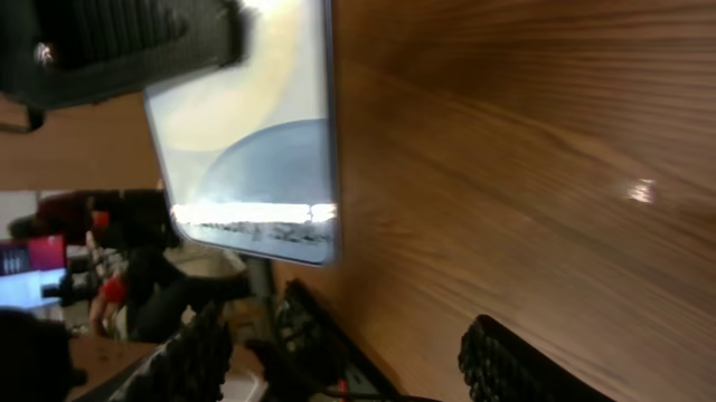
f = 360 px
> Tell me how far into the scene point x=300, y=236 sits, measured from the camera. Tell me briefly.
Maybe 13.3 cm.
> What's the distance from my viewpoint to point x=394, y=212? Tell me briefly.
Maybe 45.4 cm.
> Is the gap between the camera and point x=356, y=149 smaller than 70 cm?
yep
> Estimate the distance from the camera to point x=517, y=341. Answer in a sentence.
That's 7.7 cm.
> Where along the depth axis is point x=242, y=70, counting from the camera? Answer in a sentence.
It's 11.0 cm away.
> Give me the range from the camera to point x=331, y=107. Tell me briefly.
About 10.8 cm.
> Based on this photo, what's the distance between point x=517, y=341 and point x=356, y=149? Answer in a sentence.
I'd say 43.3 cm.
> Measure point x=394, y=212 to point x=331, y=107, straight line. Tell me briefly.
About 35.3 cm.
